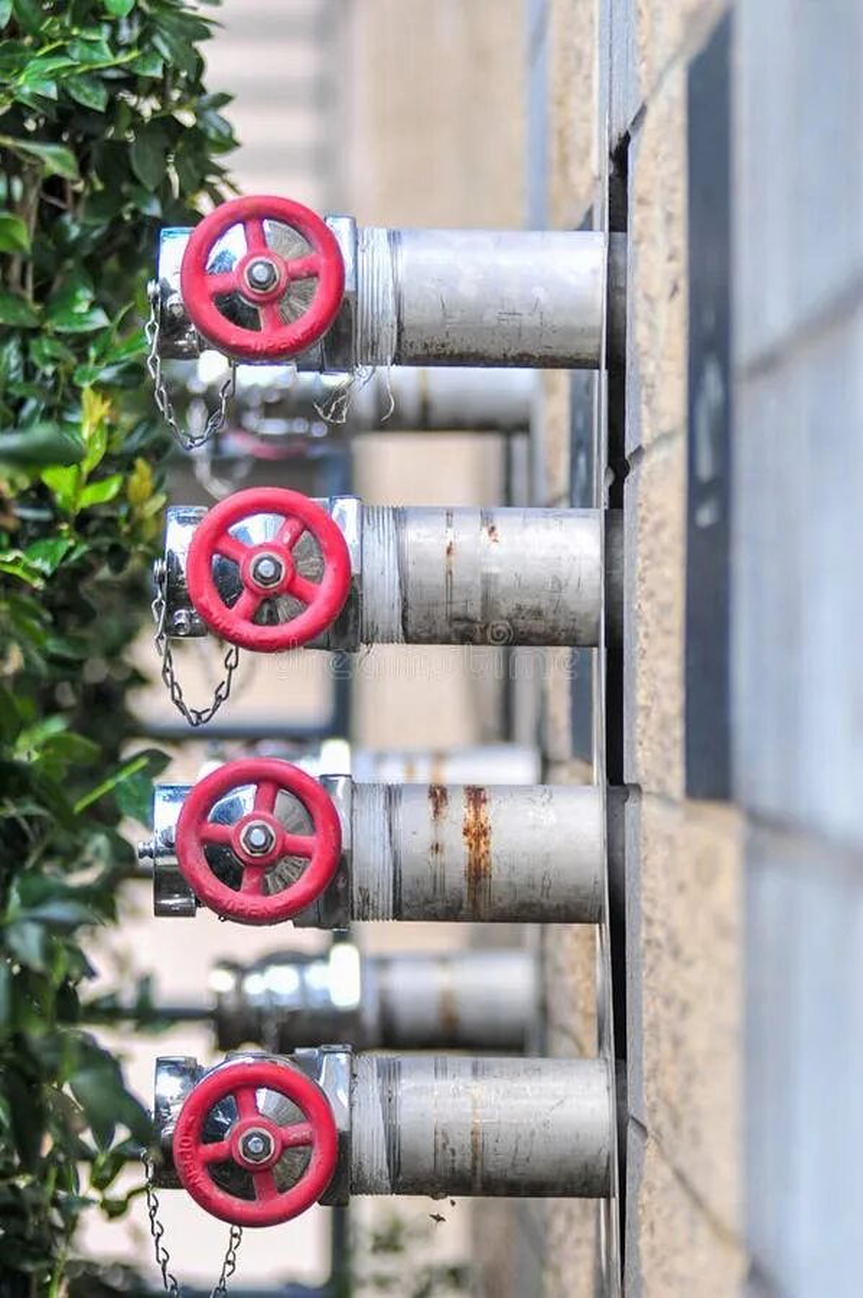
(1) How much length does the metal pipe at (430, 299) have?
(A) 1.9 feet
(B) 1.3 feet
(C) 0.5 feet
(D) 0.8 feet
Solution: (D)
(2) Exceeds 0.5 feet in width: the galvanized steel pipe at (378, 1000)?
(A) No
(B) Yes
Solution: (A)
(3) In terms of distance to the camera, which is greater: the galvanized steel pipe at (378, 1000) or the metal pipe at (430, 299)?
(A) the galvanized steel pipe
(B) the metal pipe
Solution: (A)
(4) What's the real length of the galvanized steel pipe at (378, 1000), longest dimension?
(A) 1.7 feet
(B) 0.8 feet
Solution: (B)
